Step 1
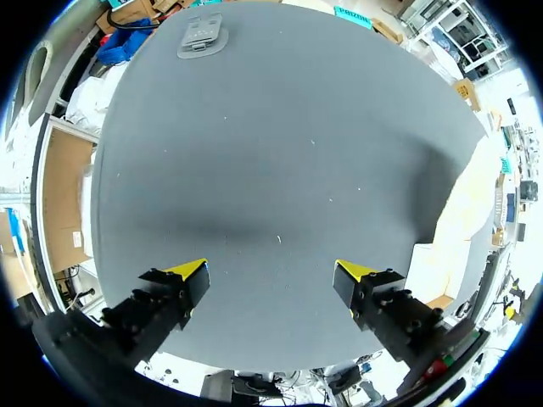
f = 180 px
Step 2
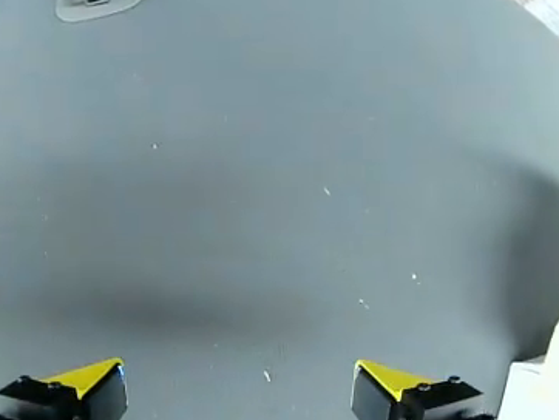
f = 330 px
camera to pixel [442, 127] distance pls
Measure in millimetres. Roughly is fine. about 222 millimetres
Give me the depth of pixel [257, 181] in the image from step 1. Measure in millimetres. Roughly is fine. about 192 millimetres
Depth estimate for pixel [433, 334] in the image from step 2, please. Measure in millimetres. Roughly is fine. about 197 millimetres
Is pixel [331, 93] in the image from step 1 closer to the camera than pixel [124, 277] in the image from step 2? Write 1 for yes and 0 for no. 0
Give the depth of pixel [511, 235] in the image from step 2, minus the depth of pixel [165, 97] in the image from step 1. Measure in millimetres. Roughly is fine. 42 millimetres
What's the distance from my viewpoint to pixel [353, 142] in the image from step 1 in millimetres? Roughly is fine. about 201 millimetres
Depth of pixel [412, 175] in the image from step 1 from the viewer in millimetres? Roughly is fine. about 210 millimetres
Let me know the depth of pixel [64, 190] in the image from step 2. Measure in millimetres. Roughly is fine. about 167 millimetres
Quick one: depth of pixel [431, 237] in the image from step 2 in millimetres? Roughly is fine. about 206 millimetres
